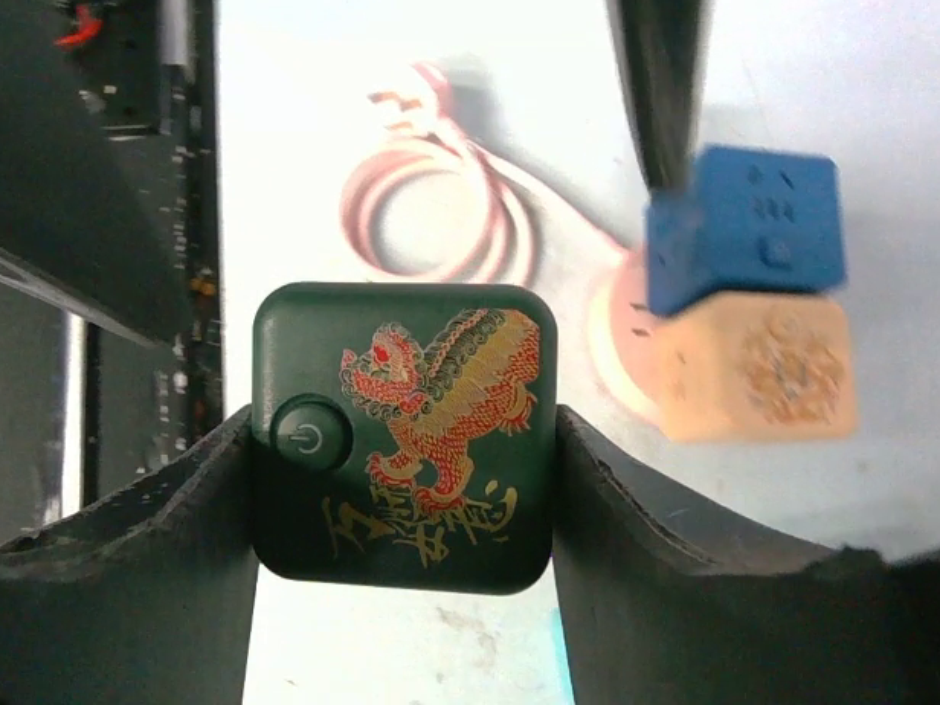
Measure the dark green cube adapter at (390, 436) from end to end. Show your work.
True span ≈ 5.4 cm
Edges: (254, 433), (555, 440)
Span in the image = √((555 − 254)² + (440 − 433)²) = 301 px
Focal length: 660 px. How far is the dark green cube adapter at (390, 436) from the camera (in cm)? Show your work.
Depth = focal length × true span ÷ span in the image = 660 × 5.4 ÷ 301 = 11.8 cm
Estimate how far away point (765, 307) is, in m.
0.256
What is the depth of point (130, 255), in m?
0.118
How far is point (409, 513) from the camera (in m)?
0.116
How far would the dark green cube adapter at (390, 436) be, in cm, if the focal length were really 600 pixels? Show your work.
Depth = focal length × true span ÷ span in the image = 600 × 5.4 ÷ 301 = 10.8 cm
